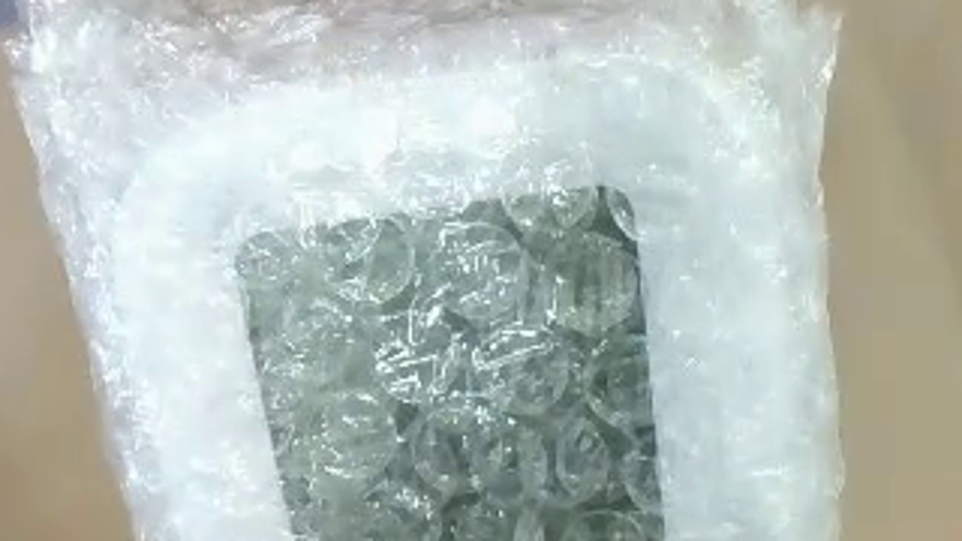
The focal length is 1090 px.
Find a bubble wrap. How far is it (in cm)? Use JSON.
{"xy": [446, 268], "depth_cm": 10.1}
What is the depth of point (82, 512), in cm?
50.8
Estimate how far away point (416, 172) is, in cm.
9.9
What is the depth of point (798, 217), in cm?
10.1
